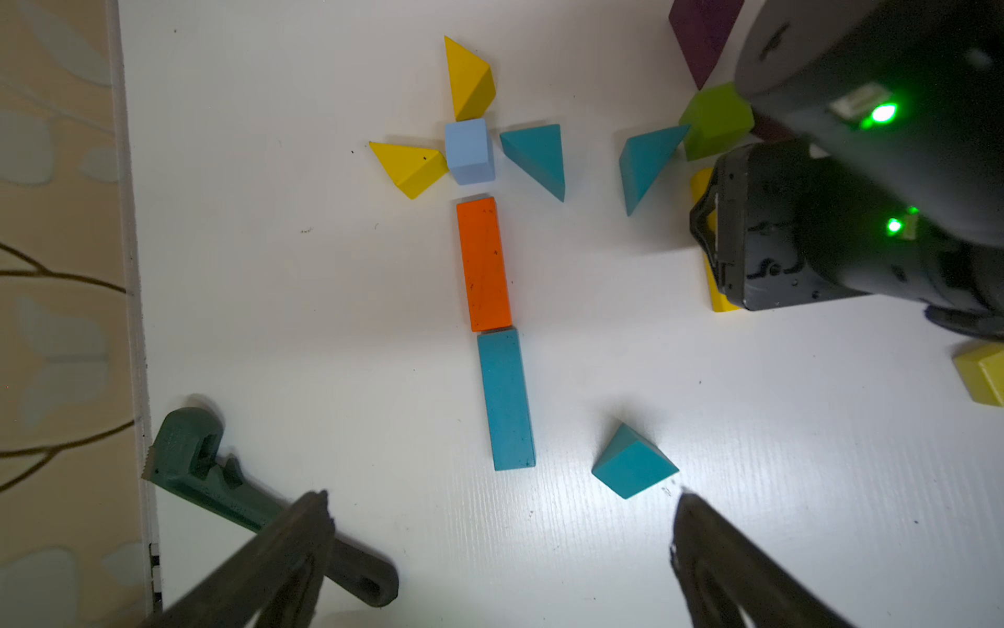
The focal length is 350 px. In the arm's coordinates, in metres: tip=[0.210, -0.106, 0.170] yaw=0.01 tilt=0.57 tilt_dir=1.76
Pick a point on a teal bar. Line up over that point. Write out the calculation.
Teal bar: at (505, 400)
Going straight down, the gripper lands at: (525, 411)
Error right in the image: about -0.014 m
Error up in the image: about 0.007 m
Image right, in the arm's axes = (cos(yaw), sin(yaw)) = (cos(0.01), sin(0.01)) = (1.000, 0.010)
Image up, in the arm's axes = (-sin(yaw), cos(yaw)) = (-0.010, 1.000)
Move = error right * image right + error up * image up = -0.014 * (1.000, 0.010) + 0.007 * (-0.010, 1.000) = (-0.014, 0.007) m
Goal = tip + move = (0.210, -0.106) + (-0.014, 0.007) = (0.196, -0.099) m
Length of the move = sqrt((-0.014)^2 + 0.007^2) = 0.016 m
Lined up before the move (within 0.02 m)? 0.016 < 0.02, so yes
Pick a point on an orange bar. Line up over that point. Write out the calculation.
Orange bar: at (483, 263)
Going straight down, the gripper lands at: (525, 411)
Error right in the image: about -0.029 m
Error up in the image: about 0.097 m
Image right, in the arm's axes = (cos(yaw), sin(yaw)) = (cos(0.01), sin(0.01)) = (1.000, 0.010)
Image up, in the arm's axes = (-sin(yaw), cos(yaw)) = (-0.010, 1.000)
Move = error right * image right + error up * image up = -0.029 * (1.000, 0.010) + 0.097 * (-0.010, 1.000) = (-0.030, 0.097) m
Goal = tip + move = (0.210, -0.106) + (-0.030, 0.097) = (0.180, -0.009) m
Length of the move = sqrt((-0.030)^2 + 0.097^2) = 0.102 m
Lined up before the move (within 0.02 m)? 0.102 >= 0.02, so no
